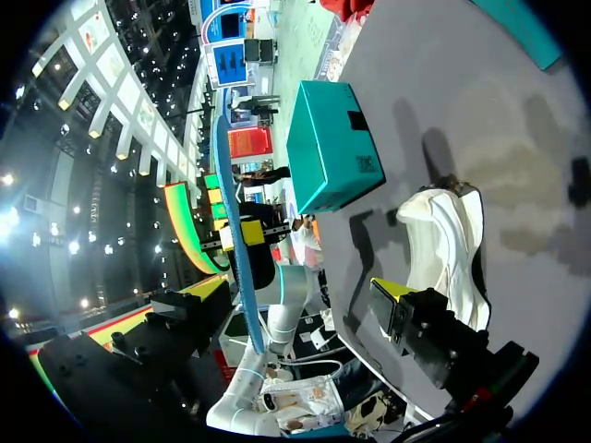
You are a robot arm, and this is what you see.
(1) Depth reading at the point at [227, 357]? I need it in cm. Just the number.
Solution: 391
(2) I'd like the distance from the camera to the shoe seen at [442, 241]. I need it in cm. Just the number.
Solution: 17
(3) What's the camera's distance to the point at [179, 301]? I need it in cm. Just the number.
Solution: 7
